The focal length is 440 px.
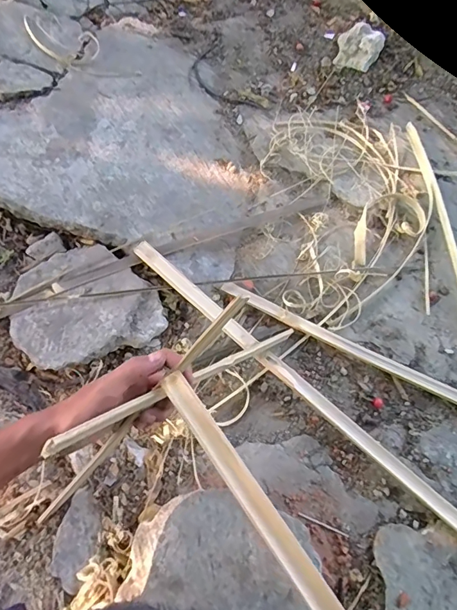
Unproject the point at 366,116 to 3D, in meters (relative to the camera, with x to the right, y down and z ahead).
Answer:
(0.282, -0.386, 0.906)

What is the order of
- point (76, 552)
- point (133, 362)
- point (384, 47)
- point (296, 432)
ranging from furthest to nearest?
point (384, 47)
point (296, 432)
point (76, 552)
point (133, 362)

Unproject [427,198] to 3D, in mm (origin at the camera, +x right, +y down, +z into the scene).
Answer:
(373, -199, 828)

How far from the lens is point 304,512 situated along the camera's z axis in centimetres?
58.9

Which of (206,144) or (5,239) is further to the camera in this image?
(206,144)

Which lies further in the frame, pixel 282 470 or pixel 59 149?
pixel 59 149

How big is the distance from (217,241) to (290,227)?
13.5cm

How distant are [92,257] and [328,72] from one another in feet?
2.112

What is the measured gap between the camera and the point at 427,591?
552 millimetres

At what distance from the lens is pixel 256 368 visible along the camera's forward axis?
2.181 feet

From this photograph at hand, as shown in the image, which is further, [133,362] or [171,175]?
[171,175]

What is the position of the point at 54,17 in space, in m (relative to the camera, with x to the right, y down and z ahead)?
(-0.355, -0.587, 0.902)

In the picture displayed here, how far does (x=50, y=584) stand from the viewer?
0.542m

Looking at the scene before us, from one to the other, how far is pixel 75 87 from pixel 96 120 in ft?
0.316

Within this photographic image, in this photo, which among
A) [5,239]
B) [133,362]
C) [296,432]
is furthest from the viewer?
[5,239]

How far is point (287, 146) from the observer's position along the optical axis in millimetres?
849

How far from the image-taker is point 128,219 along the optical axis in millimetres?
742

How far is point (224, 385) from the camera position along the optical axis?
0.660 metres

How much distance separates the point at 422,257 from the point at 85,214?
1.916 feet

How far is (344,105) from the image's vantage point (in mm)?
916

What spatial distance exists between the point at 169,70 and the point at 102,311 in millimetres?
567

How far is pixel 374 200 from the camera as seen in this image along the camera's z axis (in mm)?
809

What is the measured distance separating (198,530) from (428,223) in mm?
629
